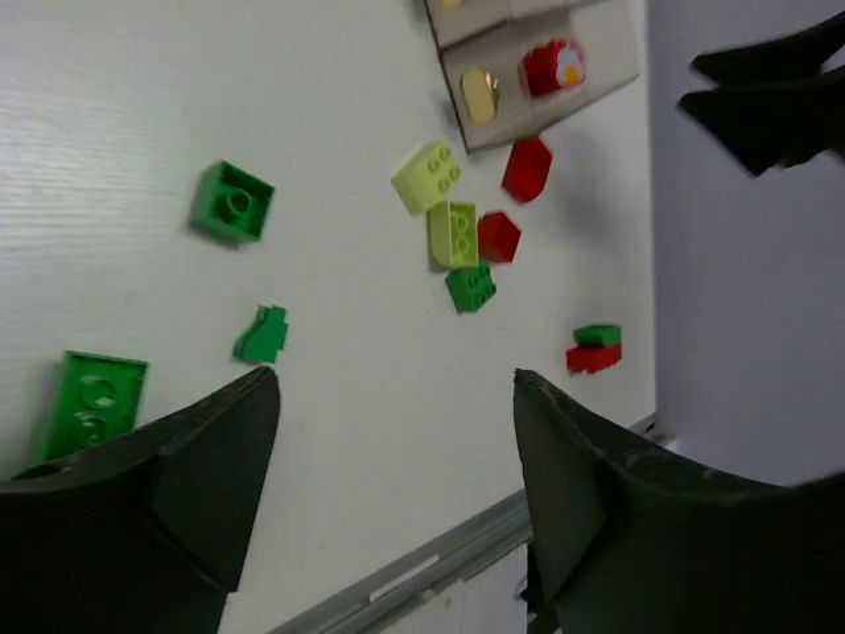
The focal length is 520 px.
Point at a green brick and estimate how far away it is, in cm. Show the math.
Pixel: (233, 198)
Edges: (198, 191), (267, 214)
Size in pixels = √((267 − 198)² + (214 − 191)²) = 73 px
True size ≈ 3.9 cm
Distance from the camera = focal length × true size ÷ size in pixels = 520 × 3.9 ÷ 73 = 27.8 cm
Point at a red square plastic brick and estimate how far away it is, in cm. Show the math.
Pixel: (499, 234)
Edges: (499, 211), (499, 262)
Size in pixels = 262 − 211 = 51 px
True size ≈ 4.4 cm
Distance from the camera = focal length × true size ÷ size in pixels = 520 × 4.4 ÷ 51 = 44.9 cm
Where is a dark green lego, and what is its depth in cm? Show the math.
Pixel: (470, 284)
Edges: (466, 269), (478, 309)
Size in pixels = √((478 − 466)² + (309 − 269)²) = 42 px
True size ≈ 3.6 cm
Distance from the camera = focal length × true size ÷ size in pixels = 520 × 3.6 ÷ 42 = 44.6 cm
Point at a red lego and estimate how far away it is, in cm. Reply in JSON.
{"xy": [526, 172], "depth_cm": 48.9}
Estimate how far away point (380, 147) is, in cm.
38.1
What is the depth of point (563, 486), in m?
0.099
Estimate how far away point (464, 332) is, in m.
0.453
